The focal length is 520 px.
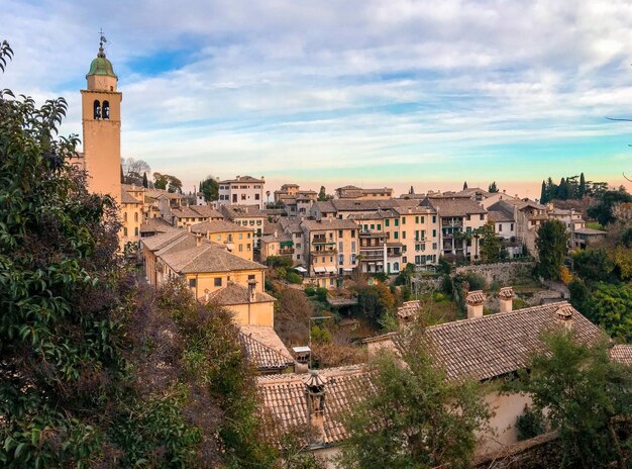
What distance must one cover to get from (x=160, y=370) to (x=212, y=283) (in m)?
26.5

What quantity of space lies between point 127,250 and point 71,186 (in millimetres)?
1091

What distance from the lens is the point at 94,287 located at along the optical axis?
5.55 meters

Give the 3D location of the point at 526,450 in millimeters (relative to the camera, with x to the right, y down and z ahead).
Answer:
(4451, 4558, 11086)

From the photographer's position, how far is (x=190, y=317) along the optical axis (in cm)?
1239

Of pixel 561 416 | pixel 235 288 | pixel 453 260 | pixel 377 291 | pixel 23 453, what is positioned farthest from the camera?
pixel 453 260

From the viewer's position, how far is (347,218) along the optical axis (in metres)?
64.5

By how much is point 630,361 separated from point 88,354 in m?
18.0

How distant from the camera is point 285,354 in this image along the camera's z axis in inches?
746

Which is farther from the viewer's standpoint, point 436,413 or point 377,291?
point 377,291

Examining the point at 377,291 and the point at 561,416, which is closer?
the point at 561,416

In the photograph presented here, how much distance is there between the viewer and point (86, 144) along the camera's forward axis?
128 feet

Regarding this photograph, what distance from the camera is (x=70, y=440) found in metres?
4.78

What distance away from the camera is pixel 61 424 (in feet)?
16.5

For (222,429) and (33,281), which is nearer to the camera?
(33,281)

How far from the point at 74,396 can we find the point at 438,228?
207 ft

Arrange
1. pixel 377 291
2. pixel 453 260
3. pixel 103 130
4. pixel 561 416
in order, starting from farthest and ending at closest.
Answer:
1. pixel 453 260
2. pixel 377 291
3. pixel 103 130
4. pixel 561 416

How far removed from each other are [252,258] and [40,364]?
56983 mm

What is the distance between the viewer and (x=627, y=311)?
137 feet

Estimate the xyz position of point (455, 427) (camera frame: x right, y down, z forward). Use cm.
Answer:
(221, 304, 828)

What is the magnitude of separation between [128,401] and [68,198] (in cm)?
248

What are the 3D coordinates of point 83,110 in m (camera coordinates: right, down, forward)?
(-17.32, -9.21, 39.03)

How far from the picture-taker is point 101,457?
518 cm
